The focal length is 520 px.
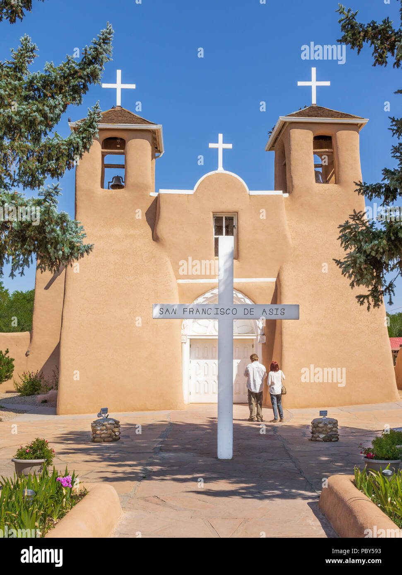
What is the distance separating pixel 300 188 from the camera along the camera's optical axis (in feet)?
56.2

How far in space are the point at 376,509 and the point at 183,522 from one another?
1979 mm

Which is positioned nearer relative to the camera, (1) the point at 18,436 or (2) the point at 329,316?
(1) the point at 18,436

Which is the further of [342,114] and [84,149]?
[342,114]

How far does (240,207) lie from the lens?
1694cm

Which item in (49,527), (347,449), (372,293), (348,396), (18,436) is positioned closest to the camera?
(49,527)

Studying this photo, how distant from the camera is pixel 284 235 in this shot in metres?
16.8

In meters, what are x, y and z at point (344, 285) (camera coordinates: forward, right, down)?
(16.47, 4.57, -0.07)

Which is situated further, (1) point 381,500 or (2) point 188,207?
(2) point 188,207

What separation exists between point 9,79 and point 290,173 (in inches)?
430

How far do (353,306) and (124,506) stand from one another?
11959 mm

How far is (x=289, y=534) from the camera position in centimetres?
499

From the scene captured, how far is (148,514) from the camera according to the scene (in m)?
5.65

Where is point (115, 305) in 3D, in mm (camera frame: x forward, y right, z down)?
(16109, -2665, 547)

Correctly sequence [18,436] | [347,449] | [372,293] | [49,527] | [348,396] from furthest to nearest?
[348,396], [18,436], [347,449], [372,293], [49,527]

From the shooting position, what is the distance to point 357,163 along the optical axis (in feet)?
57.0

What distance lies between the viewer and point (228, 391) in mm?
8820

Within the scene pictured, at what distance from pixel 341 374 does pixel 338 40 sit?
1109 cm

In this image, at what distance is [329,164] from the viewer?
19047 millimetres

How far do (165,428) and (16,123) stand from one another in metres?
7.54

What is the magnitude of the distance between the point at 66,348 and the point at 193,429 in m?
5.60

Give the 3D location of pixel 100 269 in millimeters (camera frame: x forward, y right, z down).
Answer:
(16344, -3161, -555)

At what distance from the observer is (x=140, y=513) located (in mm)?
5707
